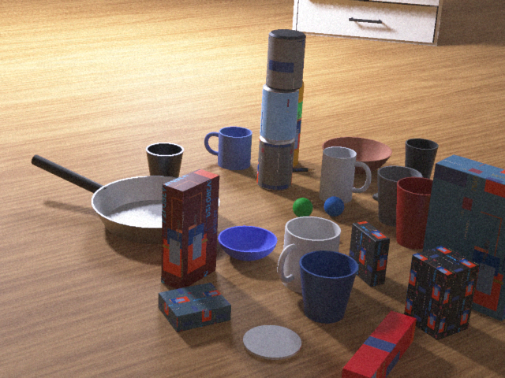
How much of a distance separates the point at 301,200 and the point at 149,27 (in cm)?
167.2

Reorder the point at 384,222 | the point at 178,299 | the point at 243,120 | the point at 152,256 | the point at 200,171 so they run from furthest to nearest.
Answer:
the point at 243,120 → the point at 384,222 → the point at 152,256 → the point at 200,171 → the point at 178,299

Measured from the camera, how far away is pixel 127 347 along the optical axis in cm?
123.9

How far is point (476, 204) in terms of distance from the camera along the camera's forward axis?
133.3 cm

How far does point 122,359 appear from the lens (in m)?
1.211

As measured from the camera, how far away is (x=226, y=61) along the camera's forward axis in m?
2.766

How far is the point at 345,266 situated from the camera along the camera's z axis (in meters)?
1.354

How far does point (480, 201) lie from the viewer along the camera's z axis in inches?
52.29

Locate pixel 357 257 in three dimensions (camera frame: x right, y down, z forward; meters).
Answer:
(0.179, 0.117, 1.468)

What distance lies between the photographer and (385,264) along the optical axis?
1.436 metres

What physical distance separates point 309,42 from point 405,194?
1.624 meters

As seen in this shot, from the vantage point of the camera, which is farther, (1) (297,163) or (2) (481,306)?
(1) (297,163)

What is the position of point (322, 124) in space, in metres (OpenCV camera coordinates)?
(0.181, -0.169, 2.226)

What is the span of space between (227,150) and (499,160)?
0.665 meters

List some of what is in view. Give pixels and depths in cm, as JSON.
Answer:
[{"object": "box", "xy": [194, 306], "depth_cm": 129.9}]

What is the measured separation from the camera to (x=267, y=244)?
5.053 feet

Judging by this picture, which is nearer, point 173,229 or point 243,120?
point 173,229

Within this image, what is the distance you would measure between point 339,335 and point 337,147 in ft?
1.871
